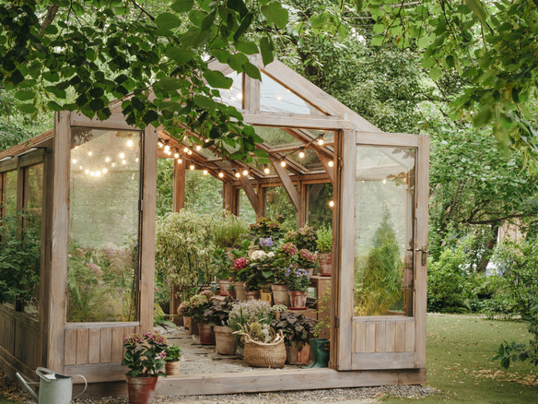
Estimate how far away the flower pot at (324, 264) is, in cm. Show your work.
Endpoints: (324, 253), (324, 276)
True span ≈ 28.2 cm
Span in pixels = 276 - 253 = 23 px
Focal length ≈ 680 px
Depth = focal length · true span / span in pixels = 680 · 28.2 / 23 = 833.7 cm
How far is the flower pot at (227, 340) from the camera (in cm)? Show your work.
Endpoints: (225, 326), (225, 355)
True span ≈ 33.9 cm
Span in pixels = 355 - 326 = 29 px
Depth = focal length · true span / span in pixels = 680 · 33.9 / 29 = 794.9 cm
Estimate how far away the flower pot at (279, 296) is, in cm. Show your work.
Endpoints: (280, 284), (280, 304)
True span ≈ 24.0 cm
Span in pixels = 304 - 284 = 20 px
Depth = focal length · true span / span in pixels = 680 · 24.0 / 20 = 816.0 cm
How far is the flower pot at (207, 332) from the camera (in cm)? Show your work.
Endpoints: (206, 323), (206, 345)
True span ≈ 28.3 cm
Span in pixels = 345 - 323 = 22 px
Depth = focal length · true span / span in pixels = 680 · 28.3 / 22 = 874.7 cm
